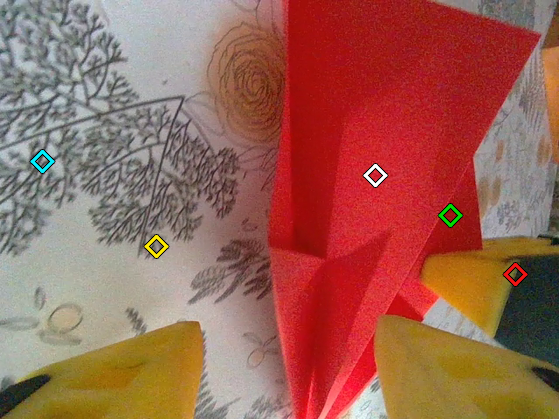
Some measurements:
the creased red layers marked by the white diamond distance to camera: 11.9 cm
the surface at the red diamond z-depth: 14.0 cm
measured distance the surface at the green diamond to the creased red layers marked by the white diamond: 6.3 cm
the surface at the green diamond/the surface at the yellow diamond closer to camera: The surface at the yellow diamond
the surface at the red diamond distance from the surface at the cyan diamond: 16.9 cm
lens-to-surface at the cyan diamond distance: 7.9 cm
